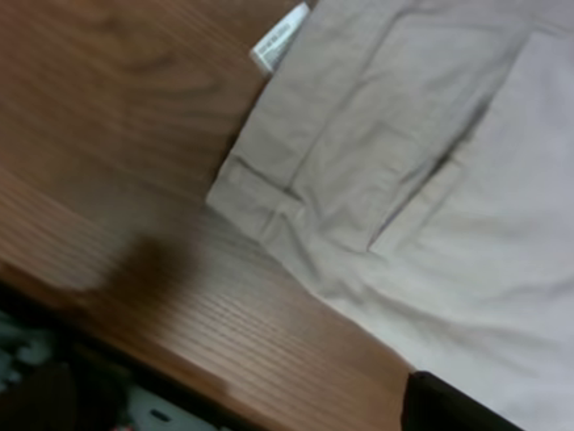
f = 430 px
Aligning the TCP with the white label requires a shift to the right.
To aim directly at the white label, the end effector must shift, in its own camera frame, up.
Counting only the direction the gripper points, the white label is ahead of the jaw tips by 18.9 centimeters.
